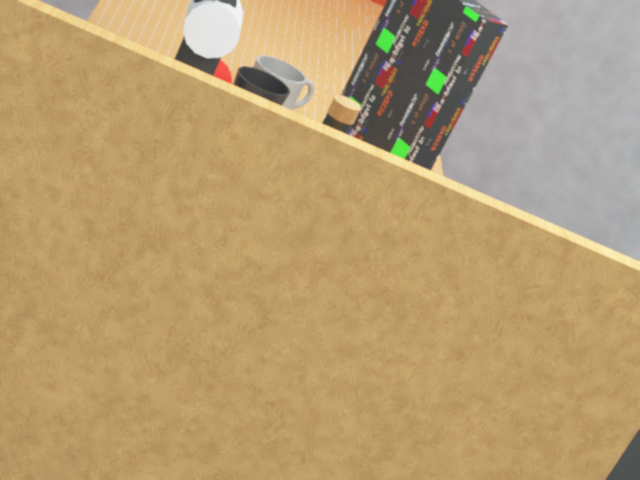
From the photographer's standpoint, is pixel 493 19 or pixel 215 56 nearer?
pixel 215 56

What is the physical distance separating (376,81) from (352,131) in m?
0.09

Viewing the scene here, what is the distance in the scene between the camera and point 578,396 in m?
1.22

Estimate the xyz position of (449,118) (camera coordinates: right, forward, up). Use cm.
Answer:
(19.9, 209.8, 18.7)

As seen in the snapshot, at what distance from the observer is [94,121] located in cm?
111.2

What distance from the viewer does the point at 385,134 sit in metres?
2.15

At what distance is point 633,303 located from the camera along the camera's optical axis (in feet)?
3.85

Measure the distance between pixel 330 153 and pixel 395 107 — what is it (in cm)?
102.5

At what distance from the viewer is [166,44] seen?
2.23 meters

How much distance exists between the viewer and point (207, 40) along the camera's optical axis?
1.86m

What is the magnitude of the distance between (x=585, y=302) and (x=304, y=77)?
1.05 metres

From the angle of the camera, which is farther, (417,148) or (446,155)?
(446,155)

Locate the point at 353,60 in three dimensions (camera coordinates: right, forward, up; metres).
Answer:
(0.064, 2.608, 0.343)

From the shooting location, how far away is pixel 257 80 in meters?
1.99

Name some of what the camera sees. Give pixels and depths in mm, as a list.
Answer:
- box [420, 74]: 2095 mm

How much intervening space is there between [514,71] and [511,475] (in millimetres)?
2923

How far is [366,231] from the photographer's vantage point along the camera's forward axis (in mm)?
1150

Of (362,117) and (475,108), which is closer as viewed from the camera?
(362,117)
